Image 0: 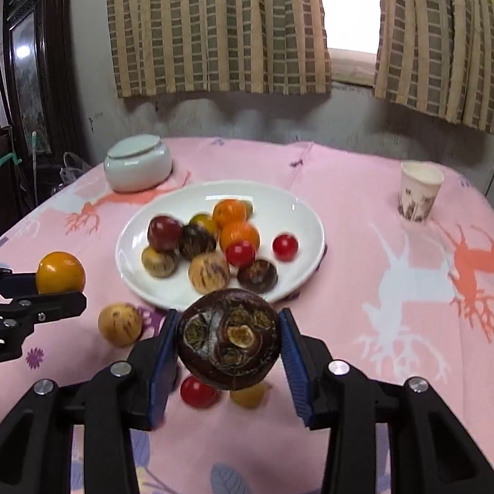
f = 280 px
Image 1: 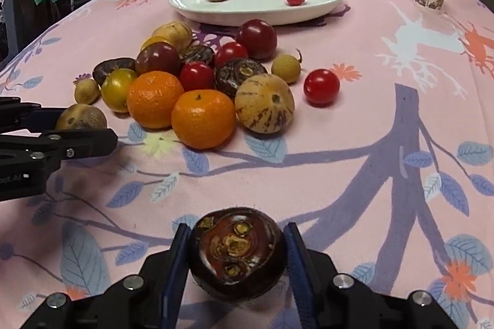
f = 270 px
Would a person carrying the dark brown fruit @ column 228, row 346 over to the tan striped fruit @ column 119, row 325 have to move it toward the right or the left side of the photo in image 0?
Left.
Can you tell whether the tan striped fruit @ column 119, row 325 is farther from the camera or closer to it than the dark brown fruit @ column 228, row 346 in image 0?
Farther.
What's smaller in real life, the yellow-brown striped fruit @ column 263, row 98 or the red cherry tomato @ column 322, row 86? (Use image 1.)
The red cherry tomato.
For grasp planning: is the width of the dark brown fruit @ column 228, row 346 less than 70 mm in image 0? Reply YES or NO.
YES.
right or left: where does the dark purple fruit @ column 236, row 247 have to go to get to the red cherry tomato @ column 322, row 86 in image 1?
Right.
